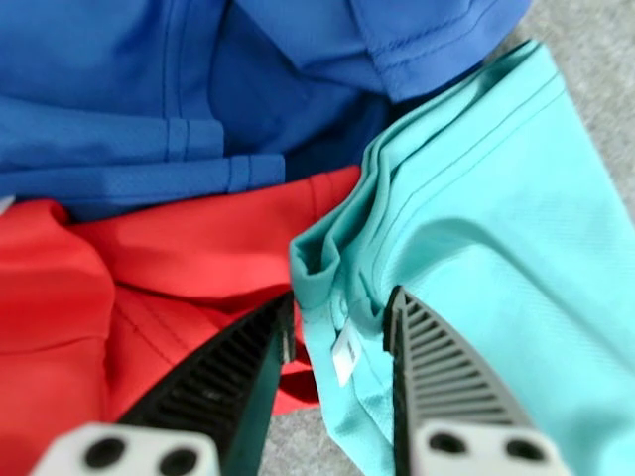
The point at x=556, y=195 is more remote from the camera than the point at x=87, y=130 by 0.049 metres.
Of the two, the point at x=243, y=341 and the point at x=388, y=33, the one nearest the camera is the point at x=243, y=341.
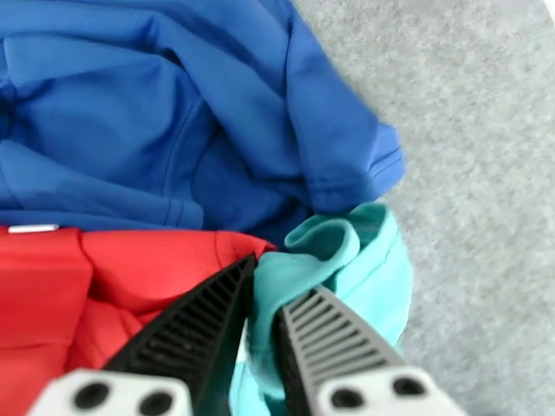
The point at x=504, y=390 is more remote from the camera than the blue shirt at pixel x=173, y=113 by 0.058 metres.
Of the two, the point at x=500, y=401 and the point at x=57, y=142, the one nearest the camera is the point at x=57, y=142.
